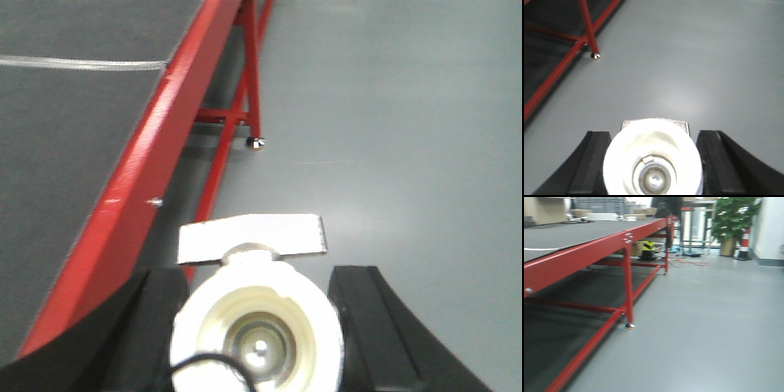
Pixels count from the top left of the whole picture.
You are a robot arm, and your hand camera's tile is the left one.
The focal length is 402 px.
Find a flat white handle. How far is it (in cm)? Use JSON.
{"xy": [252, 237], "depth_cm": 20.4}
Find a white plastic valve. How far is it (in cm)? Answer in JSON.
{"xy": [254, 303], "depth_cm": 12.2}
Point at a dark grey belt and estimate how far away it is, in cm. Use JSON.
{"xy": [73, 123], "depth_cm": 55.3}
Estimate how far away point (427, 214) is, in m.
1.369
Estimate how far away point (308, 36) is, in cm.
220.0
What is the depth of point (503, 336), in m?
1.150
